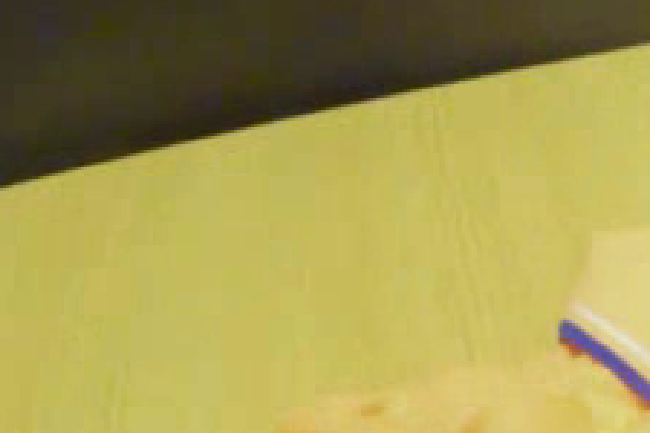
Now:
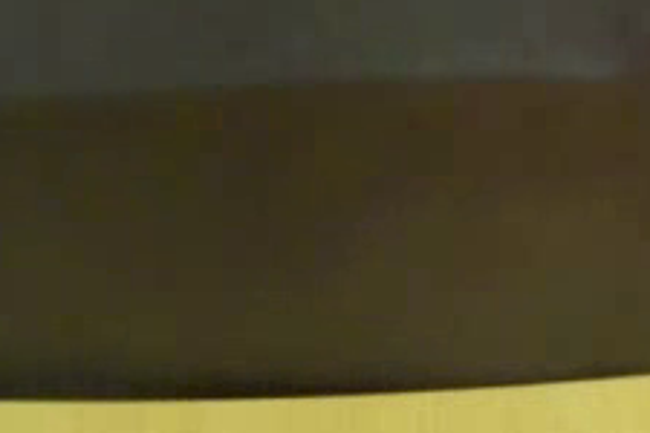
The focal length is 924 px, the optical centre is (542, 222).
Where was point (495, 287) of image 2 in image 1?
out of view
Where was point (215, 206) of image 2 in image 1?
out of view
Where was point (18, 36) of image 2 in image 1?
out of view
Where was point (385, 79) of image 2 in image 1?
out of view
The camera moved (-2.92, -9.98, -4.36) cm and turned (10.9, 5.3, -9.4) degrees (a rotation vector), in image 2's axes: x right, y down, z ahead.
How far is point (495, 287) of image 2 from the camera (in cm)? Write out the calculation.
In image 1: out of view, so can't triangulate
Depth ≈ 46.5 cm
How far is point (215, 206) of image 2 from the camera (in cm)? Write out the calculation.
In image 1: out of view, so can't triangulate
Depth ≈ 41.9 cm
